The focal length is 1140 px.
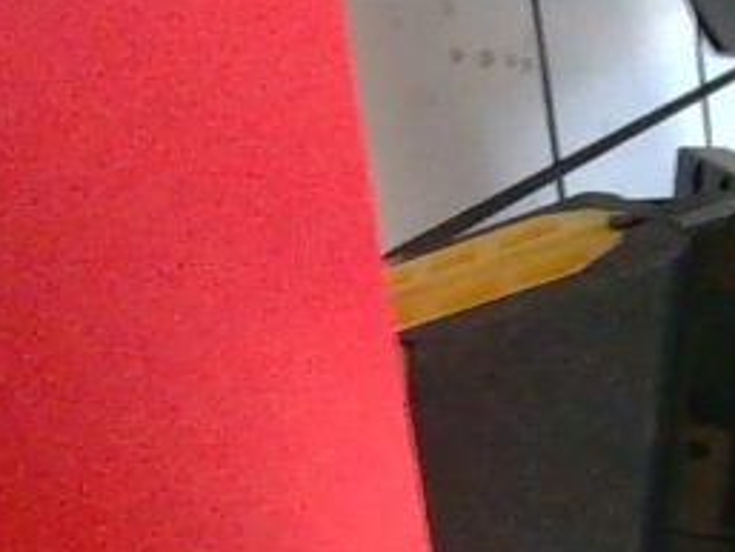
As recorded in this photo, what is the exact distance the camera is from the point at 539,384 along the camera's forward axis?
0.14 m

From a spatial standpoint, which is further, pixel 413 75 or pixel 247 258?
pixel 413 75

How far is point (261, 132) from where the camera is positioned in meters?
0.08

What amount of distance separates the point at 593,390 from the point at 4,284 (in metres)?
0.08

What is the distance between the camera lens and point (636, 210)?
0.531ft

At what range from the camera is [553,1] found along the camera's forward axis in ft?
0.86

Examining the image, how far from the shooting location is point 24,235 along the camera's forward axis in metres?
0.08

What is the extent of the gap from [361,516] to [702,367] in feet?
0.22

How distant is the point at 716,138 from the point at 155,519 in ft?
0.97

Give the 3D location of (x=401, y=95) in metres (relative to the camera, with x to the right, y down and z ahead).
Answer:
(0.006, -0.033, 0.212)

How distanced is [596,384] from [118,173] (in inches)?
3.04

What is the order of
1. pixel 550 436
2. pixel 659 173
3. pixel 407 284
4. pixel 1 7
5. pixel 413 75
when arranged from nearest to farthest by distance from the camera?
pixel 1 7 → pixel 550 436 → pixel 407 284 → pixel 413 75 → pixel 659 173

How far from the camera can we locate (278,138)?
0.09 metres

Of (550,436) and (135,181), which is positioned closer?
(135,181)

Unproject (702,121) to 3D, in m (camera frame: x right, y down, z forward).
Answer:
(0.099, -0.045, 0.340)

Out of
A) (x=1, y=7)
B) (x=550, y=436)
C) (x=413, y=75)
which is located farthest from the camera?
(x=413, y=75)

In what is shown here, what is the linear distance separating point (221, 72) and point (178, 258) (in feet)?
0.04

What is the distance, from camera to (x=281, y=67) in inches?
3.31

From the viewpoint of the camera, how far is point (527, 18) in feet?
0.82

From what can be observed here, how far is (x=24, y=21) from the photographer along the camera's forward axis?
7.5 cm

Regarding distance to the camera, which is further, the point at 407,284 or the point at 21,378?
the point at 407,284

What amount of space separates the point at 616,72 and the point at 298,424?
220 millimetres

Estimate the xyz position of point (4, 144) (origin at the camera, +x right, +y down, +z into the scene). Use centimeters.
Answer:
(-2.4, -0.9, 7.6)
